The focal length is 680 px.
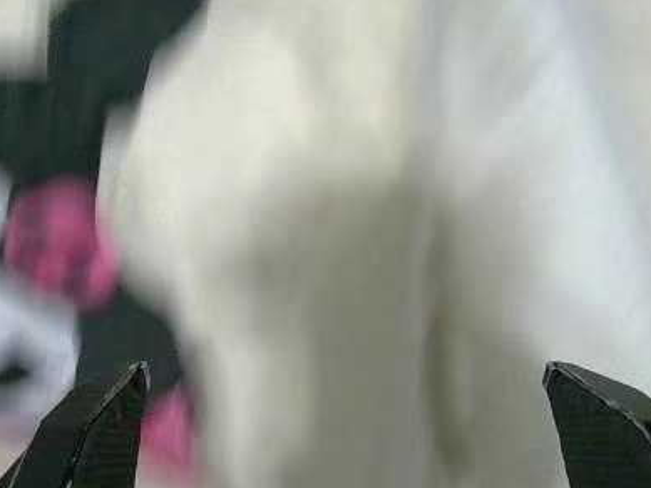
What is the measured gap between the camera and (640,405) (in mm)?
92

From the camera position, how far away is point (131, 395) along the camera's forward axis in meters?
0.100

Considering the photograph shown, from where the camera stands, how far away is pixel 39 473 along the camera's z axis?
7.5cm

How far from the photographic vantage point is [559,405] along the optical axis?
11.1cm
